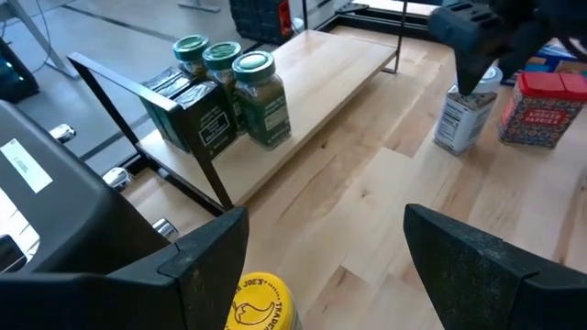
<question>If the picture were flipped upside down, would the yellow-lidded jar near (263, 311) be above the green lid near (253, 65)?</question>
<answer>yes</answer>
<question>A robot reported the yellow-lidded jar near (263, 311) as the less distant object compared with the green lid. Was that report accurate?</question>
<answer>yes</answer>
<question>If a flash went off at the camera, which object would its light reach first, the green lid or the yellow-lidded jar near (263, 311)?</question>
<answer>the yellow-lidded jar</answer>
